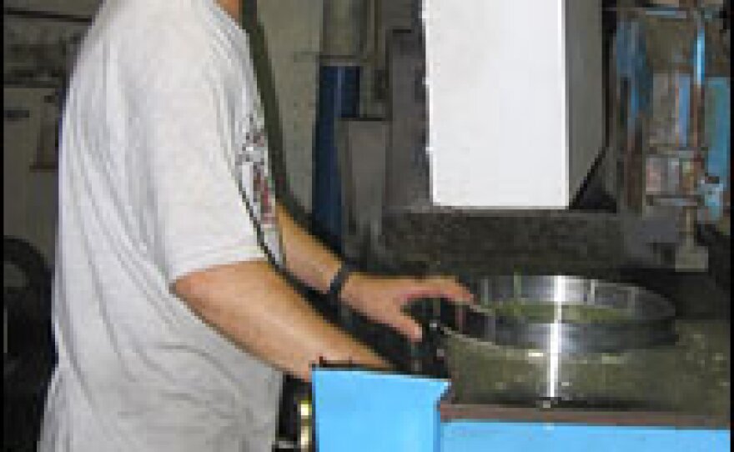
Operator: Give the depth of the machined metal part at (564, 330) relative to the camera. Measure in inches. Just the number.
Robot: 70.9
